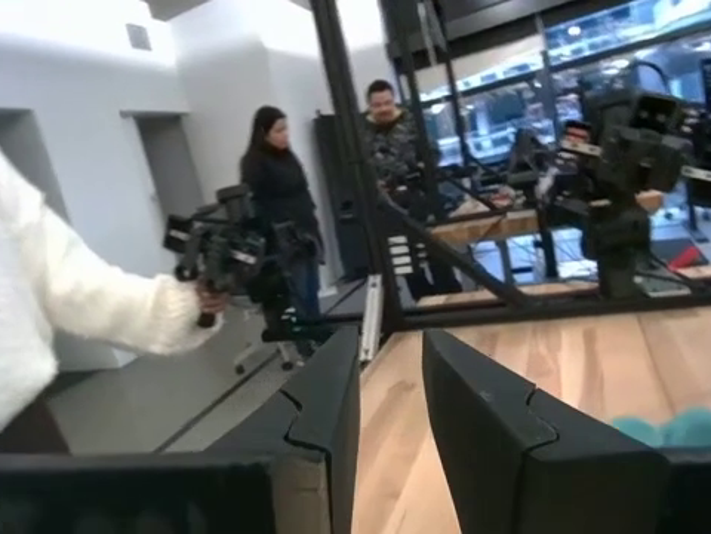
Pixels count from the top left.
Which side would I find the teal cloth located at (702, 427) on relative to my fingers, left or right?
right

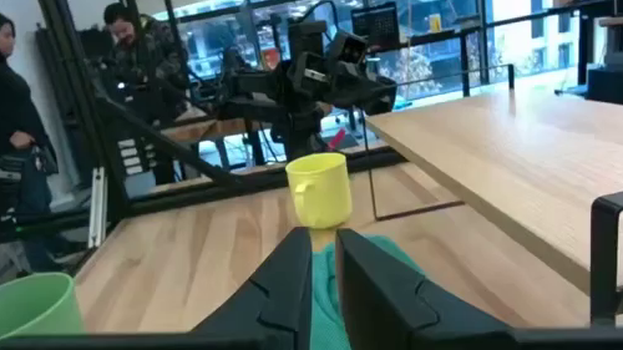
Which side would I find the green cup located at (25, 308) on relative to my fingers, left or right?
left

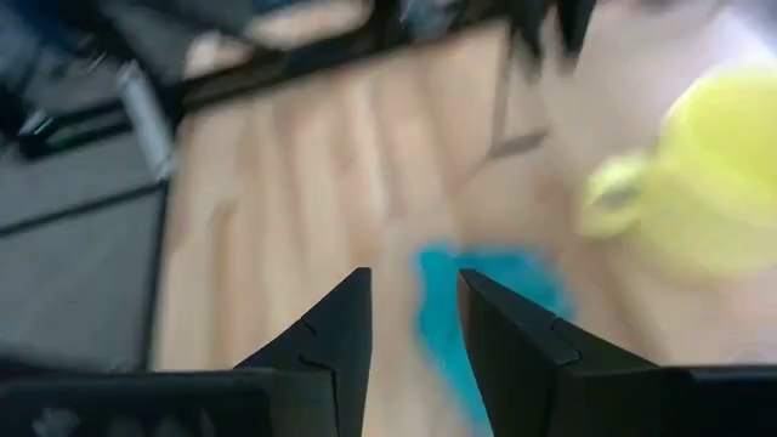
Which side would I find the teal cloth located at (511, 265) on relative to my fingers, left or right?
right

